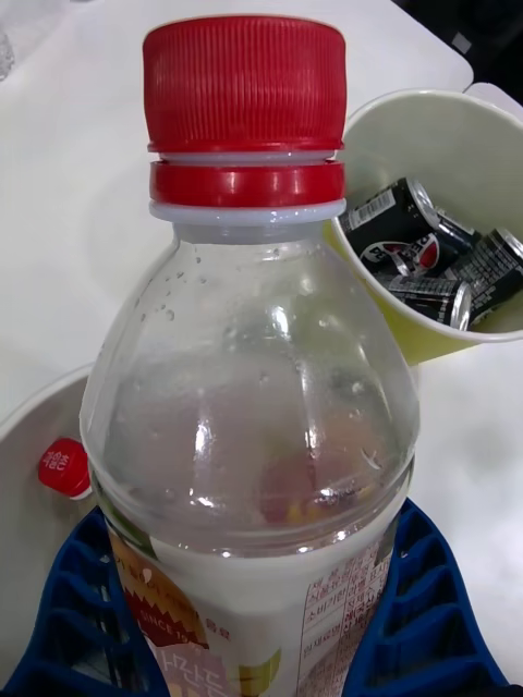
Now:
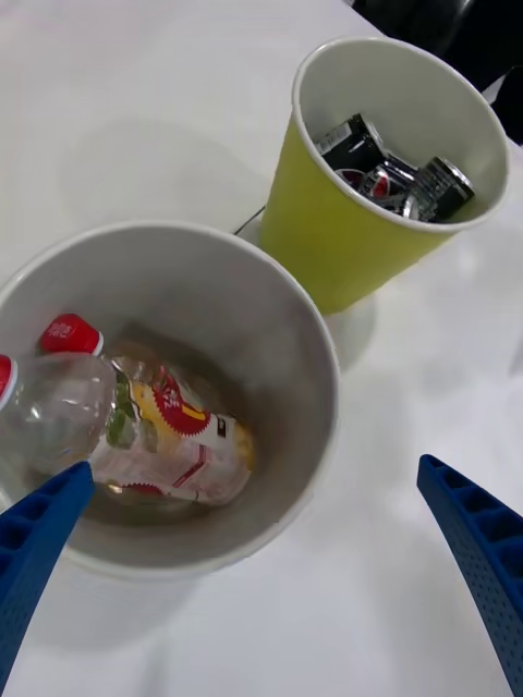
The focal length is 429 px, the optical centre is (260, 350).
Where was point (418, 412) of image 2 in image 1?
[462, 496]
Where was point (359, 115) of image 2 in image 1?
[404, 181]
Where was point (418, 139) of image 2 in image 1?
[476, 199]
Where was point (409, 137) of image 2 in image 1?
[465, 195]
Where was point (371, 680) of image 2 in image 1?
out of view
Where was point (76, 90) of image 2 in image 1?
[104, 134]
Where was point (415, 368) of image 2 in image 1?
[461, 444]
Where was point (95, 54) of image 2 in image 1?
[124, 92]
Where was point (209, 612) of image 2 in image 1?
out of view
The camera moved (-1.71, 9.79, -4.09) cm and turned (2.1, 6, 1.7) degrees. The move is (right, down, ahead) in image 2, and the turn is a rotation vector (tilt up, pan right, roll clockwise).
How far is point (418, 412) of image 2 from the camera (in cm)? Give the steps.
Same point in image 1: (462, 496)
Lens distortion: small
With the camera's turn undone = (462, 496) rotated by (-2.1, -6, -1.7) degrees = (416, 502)
Disparity in y = 502 - 412 = 90 px
Pixels from centre = 502 - 350 = 152 px
Depth = (focal length * move down - pixels from centre * move ahead) / disparity = (429 * 9.79 - 152 * (-4.09)) / 90 = (4199.91 - (-621.68)) / 90 = 4821.59 / 90 = 53.6 cm
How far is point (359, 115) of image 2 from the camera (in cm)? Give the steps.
Same point in image 1: (404, 181)
Lens distortion: small
With the camera's turn undone = (404, 181) rotated by (-2.1, -6, -1.7) degrees = (349, 200)
Disparity in y = 200 - 115 = 85 px
Pixels from centre = 200 - 350 = -150 px
Depth = (focal length * move down - pixels from centre * move ahead) / disparity = (429 * 9.79 - (-150) * (-4.09)) / 85 = (4199.91 - 613.5) / 85 = 3586.41 / 85 = 42.2 cm
